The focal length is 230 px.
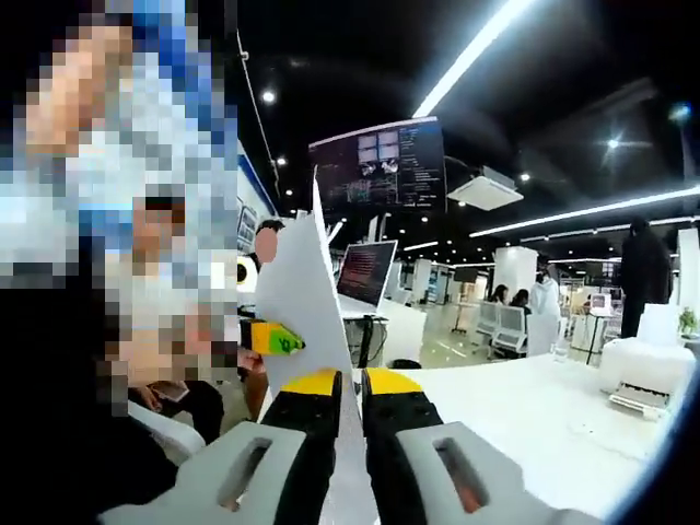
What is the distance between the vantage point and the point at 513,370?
0.590 meters

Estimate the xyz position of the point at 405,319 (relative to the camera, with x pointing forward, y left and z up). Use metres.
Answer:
(1.991, -0.489, -0.483)

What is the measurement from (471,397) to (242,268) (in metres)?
0.553

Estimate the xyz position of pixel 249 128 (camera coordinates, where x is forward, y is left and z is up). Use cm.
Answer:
(267.3, 146.4, 200.0)

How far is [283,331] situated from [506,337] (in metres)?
3.201

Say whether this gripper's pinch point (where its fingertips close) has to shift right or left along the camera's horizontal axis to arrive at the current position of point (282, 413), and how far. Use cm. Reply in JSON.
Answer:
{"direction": "left", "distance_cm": 3.5}

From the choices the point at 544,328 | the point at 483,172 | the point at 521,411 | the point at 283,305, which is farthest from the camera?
the point at 483,172

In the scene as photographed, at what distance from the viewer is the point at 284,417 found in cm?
6.5

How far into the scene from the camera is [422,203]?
0.727 meters

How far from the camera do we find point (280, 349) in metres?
0.172

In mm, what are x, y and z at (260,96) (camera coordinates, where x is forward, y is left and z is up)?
(2055, 1081, 2038)

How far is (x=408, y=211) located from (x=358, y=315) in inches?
15.25

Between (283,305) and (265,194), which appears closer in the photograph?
(283,305)

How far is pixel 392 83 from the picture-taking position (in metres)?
1.732

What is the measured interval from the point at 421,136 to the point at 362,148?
0.236 m

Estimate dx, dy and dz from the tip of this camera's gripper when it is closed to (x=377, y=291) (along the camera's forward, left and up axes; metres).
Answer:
(0.601, -0.075, -0.025)

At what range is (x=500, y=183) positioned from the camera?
8.090 feet

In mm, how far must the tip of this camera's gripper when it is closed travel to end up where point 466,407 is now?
434

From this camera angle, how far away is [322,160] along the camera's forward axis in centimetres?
91.4

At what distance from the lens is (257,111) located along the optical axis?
2.319 metres

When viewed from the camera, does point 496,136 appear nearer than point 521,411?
No

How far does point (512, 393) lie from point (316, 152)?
1133mm

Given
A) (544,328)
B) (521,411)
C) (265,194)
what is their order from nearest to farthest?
(521,411) → (544,328) → (265,194)

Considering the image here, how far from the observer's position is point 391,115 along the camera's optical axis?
2.208 m

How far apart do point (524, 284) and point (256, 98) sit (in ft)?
22.353

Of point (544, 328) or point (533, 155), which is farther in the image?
point (533, 155)

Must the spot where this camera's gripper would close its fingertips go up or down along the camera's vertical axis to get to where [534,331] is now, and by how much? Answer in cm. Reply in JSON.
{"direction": "down", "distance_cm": 39.4}
